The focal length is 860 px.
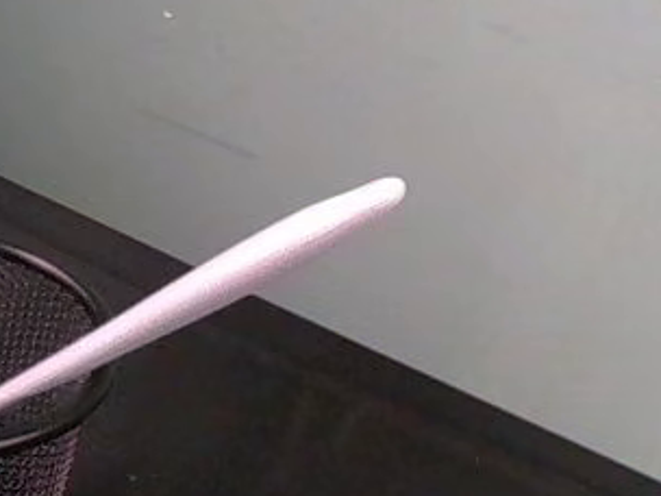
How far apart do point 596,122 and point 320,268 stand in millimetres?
270

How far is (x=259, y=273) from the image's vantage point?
166mm

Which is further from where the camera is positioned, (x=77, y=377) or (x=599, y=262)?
(x=599, y=262)

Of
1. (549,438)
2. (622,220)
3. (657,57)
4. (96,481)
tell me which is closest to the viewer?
(96,481)

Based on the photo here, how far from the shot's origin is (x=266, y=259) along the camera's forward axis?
0.538 ft

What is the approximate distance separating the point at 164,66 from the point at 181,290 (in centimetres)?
61.5

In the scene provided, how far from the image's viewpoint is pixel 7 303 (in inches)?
9.40

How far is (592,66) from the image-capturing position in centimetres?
66.1

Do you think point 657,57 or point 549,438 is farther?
point 657,57

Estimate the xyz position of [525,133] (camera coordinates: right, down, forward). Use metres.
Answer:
(0.155, -0.091, 0.693)

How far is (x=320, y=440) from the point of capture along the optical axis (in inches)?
14.28

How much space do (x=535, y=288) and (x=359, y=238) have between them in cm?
15.8

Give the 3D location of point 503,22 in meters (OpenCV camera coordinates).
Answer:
(0.133, -0.174, 0.666)

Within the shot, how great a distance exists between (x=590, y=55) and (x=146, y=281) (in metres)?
0.408

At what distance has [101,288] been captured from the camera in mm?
402

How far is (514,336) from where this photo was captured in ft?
2.494

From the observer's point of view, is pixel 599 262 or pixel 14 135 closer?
pixel 599 262

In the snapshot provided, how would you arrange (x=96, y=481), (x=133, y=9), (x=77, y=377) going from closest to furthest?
(x=77, y=377) < (x=96, y=481) < (x=133, y=9)

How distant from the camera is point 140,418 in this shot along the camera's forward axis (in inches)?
13.36

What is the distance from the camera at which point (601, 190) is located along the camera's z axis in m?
0.693

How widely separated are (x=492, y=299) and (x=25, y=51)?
0.484 metres

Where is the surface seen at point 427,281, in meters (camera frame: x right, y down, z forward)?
(0.085, 0.030, 0.763)
